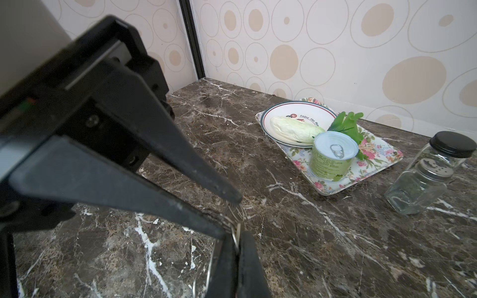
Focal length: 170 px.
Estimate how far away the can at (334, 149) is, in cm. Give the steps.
Actual size ≈ 9.2 cm
Endpoints: (326, 180), (339, 132)
Size in pixels = √((339 − 326)² + (180 − 132)²) = 50 px
Distance from the camera = focal length × actual size ÷ size in pixels = 170 × 9.2 ÷ 50 = 31.3 cm
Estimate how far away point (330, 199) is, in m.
0.308
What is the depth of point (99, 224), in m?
0.317
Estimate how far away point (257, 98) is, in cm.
60.9
